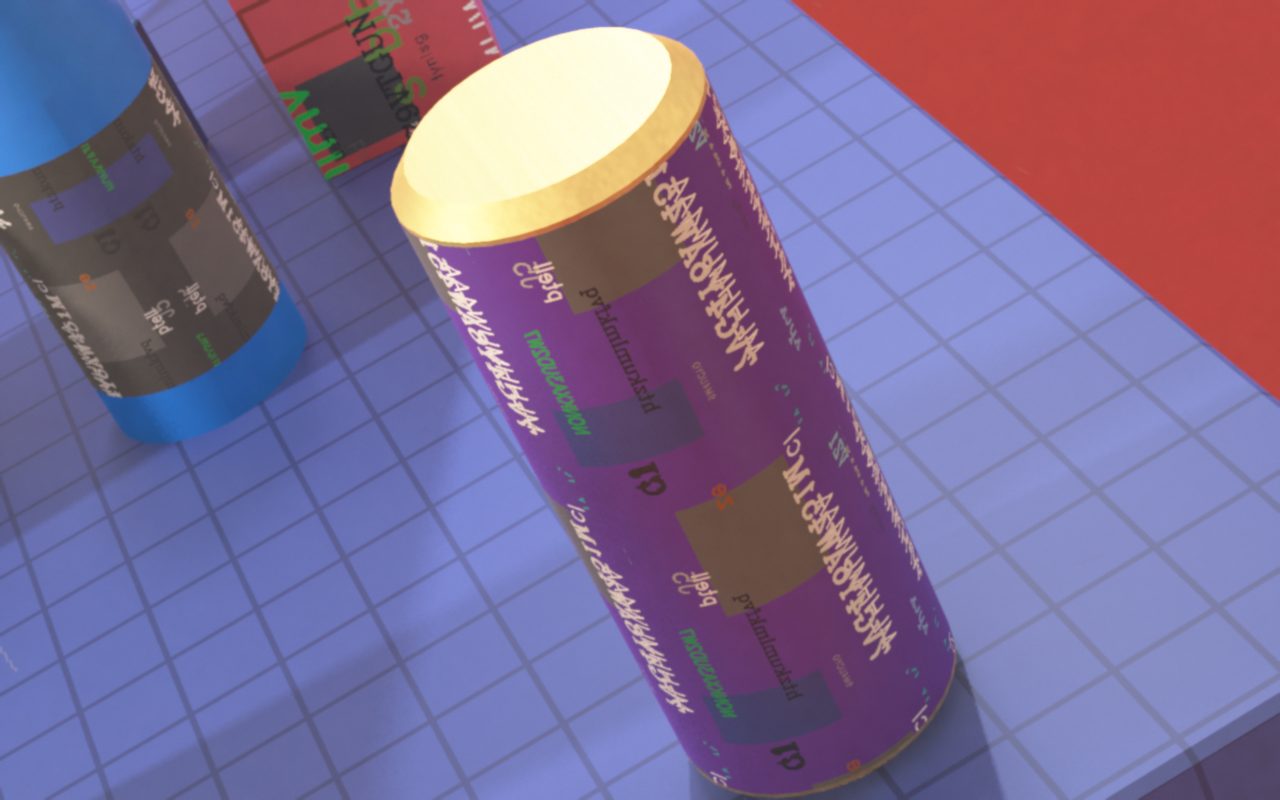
If you measured straight from pixel (499, 103) to the can at (679, 406) with a ruler, what would you get? A rough figure will do.
Answer:
about 56 millimeters
I'd like the distance from the camera to pixel (499, 103). A rough figure will do.
Answer:
about 434 millimeters
Please determine how far apart pixel (650, 520) and pixel (718, 443) are. A rough figure will do.
Answer:
about 18 millimeters
